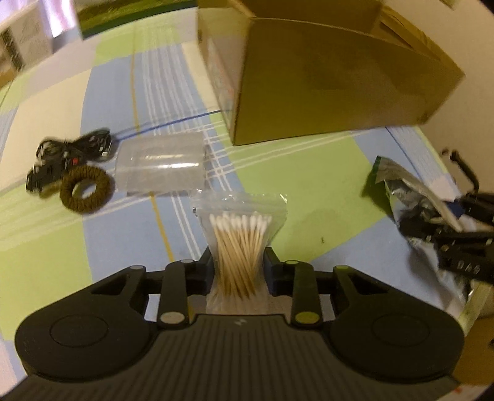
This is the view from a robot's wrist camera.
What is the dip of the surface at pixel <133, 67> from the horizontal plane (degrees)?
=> 0
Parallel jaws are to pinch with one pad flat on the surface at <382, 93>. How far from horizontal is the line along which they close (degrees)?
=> 2
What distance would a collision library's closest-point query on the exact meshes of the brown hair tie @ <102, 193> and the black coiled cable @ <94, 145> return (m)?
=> 0.017
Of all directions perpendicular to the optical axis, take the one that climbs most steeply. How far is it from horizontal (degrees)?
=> 25
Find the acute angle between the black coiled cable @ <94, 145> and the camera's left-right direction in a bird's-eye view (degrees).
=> 9
